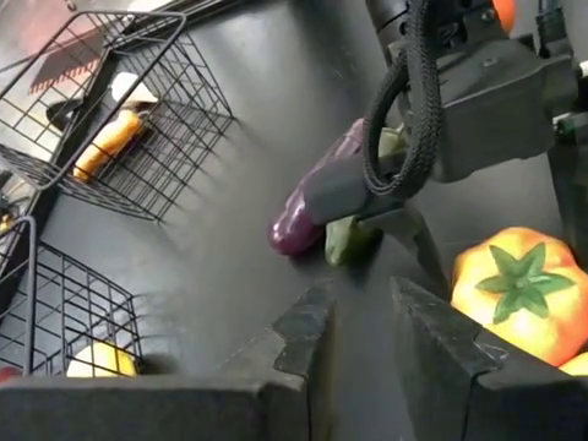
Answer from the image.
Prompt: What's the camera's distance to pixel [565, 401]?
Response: 3.7 centimeters

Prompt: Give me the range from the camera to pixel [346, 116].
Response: 41.1 centimeters

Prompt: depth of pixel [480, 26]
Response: 17.5 centimeters

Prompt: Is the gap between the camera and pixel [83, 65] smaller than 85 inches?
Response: no

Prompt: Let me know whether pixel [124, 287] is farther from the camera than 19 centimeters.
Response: yes

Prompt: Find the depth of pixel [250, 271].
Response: 37.5 centimeters

